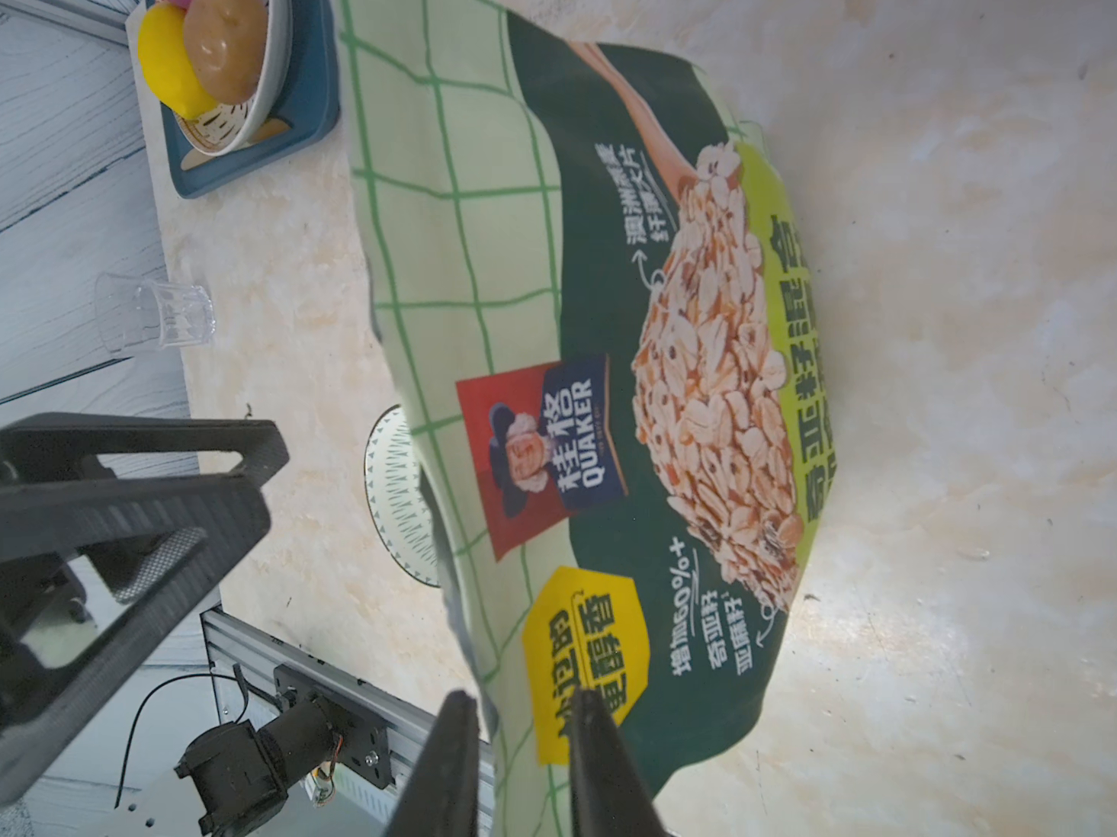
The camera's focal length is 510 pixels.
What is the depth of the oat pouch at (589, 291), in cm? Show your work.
Physical size ≈ 18.4 cm
Edges: (526, 22), (699, 760)
Size in pixels = √((699 - 526)² + (760 - 22)²) = 758 px
Depth = focal length · physical size / size in pixels = 510 · 18.4 / 758 = 12.4 cm
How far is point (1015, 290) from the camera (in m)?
0.198
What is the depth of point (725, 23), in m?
0.244
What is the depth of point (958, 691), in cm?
22.9
